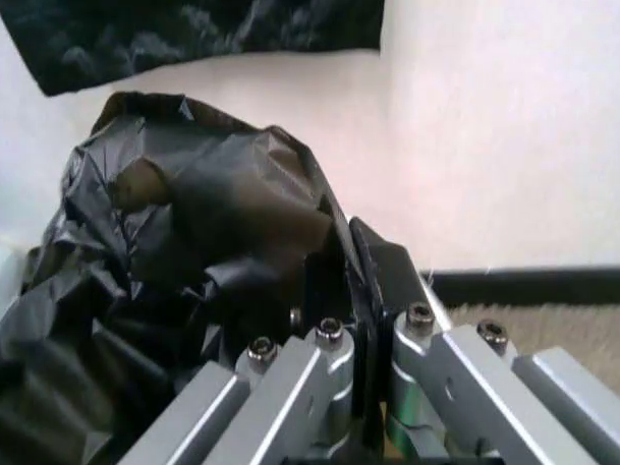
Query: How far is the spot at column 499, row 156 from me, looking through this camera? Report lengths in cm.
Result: Close to 36.3cm.
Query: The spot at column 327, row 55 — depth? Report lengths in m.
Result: The spot at column 327, row 55 sits about 0.330m away.
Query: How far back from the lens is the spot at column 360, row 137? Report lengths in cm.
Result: Looks like 37.1cm.
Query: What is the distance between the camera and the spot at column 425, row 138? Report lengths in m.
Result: Somewhere near 0.364m.
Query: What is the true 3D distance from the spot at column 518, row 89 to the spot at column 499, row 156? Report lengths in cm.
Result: Best guess: 5.6cm.
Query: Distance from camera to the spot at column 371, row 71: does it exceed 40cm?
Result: no
